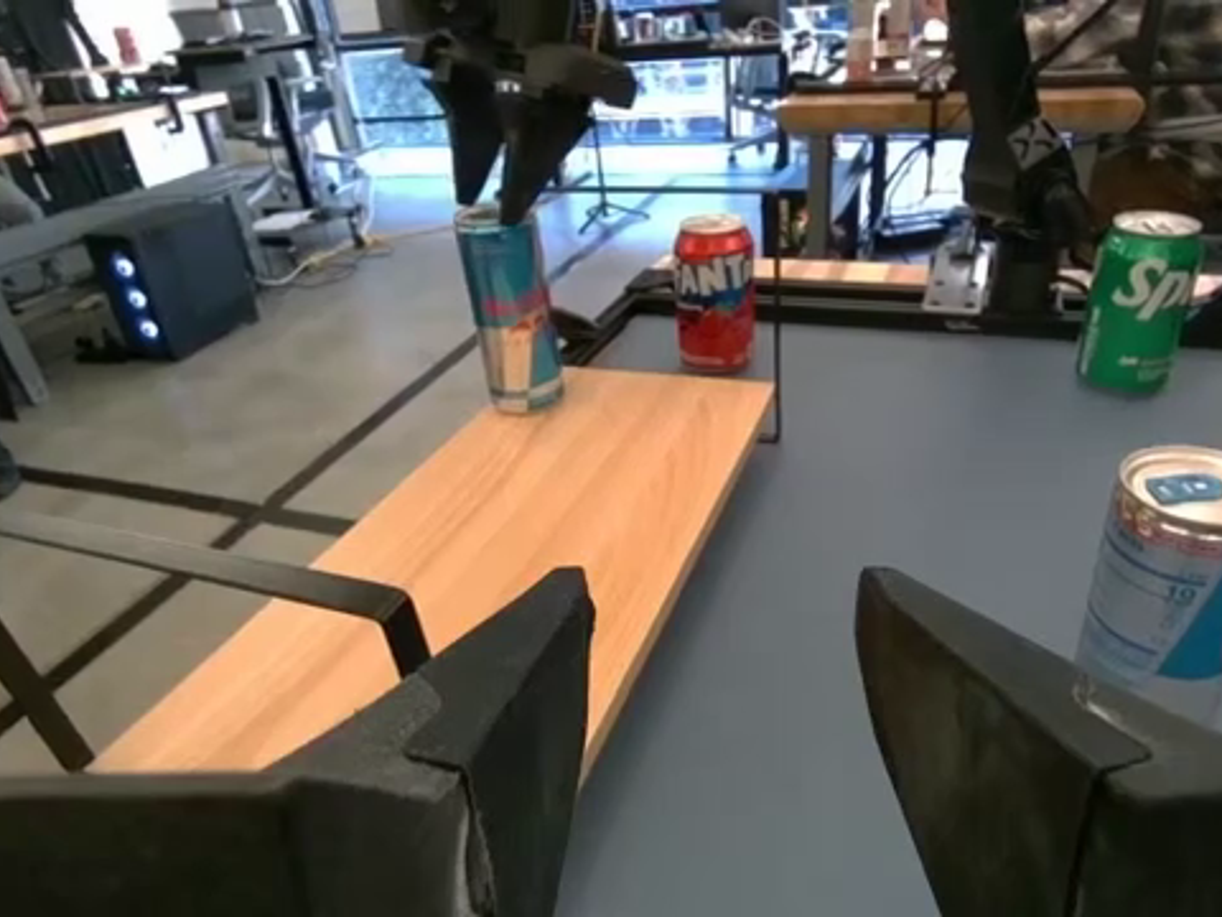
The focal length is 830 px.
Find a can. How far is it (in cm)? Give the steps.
Pixel: (507, 306)
Opposite edges: (490, 202), (534, 411)
Size in the image = √((534 - 490)² + (411 - 202)²) = 214 px
Actual size ≈ 14.5 cm
Depth = focal length × actual size / size in the image = 830 × 14.5 / 214 = 56.2 cm
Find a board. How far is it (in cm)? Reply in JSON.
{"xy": [515, 538], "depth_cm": 46.1}
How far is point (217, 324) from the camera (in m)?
3.22
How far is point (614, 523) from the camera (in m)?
0.47
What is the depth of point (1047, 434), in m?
0.58
